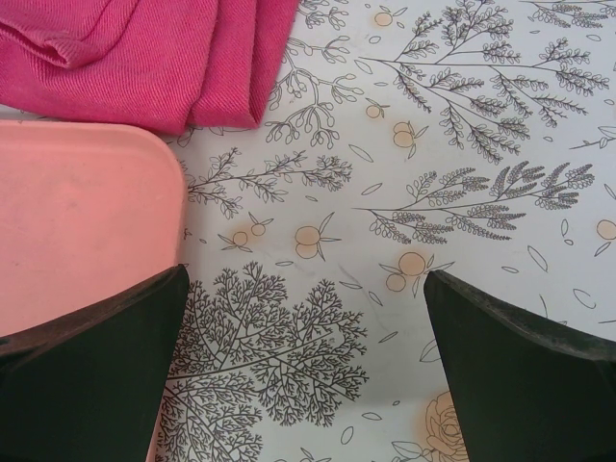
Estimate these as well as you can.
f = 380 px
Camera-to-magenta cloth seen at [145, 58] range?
~0.173 meters.
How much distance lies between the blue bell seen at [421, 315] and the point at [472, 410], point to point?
Not visible.
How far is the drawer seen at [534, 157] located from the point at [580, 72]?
No drawer in this image.
